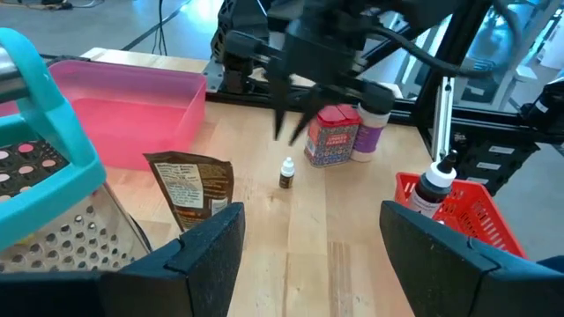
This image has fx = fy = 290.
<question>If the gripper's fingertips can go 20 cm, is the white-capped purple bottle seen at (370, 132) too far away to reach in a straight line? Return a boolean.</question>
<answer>true</answer>
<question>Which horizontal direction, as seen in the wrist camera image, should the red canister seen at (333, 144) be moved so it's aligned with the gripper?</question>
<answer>left</answer>
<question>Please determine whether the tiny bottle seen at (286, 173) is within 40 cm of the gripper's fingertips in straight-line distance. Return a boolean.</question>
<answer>true</answer>
